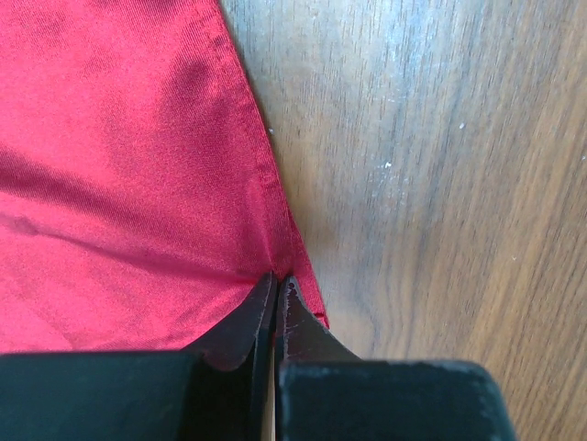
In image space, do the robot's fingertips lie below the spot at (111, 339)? no
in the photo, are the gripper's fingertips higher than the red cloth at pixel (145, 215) no
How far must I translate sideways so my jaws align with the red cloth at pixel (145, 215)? 5.4 cm left
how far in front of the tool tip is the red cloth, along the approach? 1.8 cm
